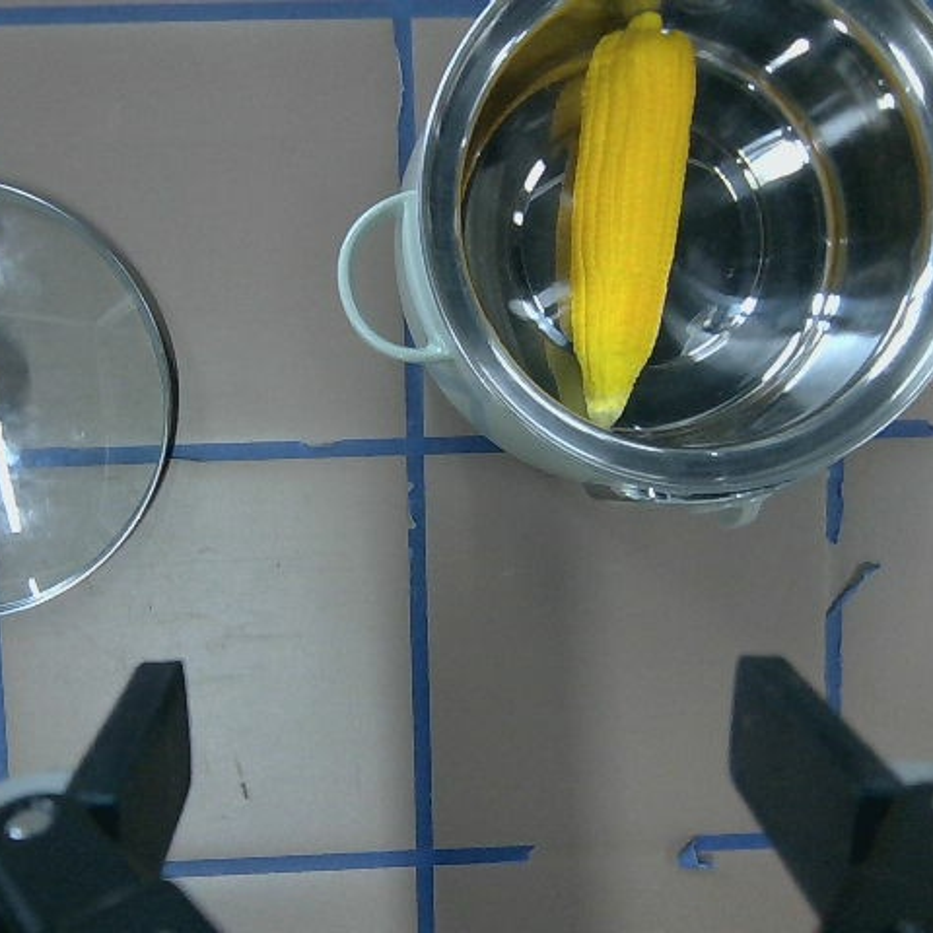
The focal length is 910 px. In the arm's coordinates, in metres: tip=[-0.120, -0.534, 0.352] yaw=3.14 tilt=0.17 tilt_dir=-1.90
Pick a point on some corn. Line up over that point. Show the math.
Corn: pixel (638, 92)
Spot straight below the gripper: (394, 508)
Offset right in the picture ≈ 0.110 m
Offset up in the picture ≈ 0.193 m
Picture right, in the arm's axes = (cos(yaw), sin(yaw)) = (cos(3.14), sin(3.14)) = (-1.000, 0.002)
Picture up, in the arm's axes = (-sin(yaw), cos(yaw)) = (-0.002, -1.000)
Move = offset right × picture right + offset up × picture up = 0.110 × (-1.000, 0.002) + 0.193 × (-0.002, -1.000) = (-0.110, -0.193) m
Target = tip + move = (-0.120, -0.534) + (-0.110, -0.193) = (-0.230, -0.727) m
Distance to move = √((-0.110)² + (-0.193)²) = 0.222 m
Lined up before the move (within 0.02 m)? 0.222 ≥ 0.02, so no
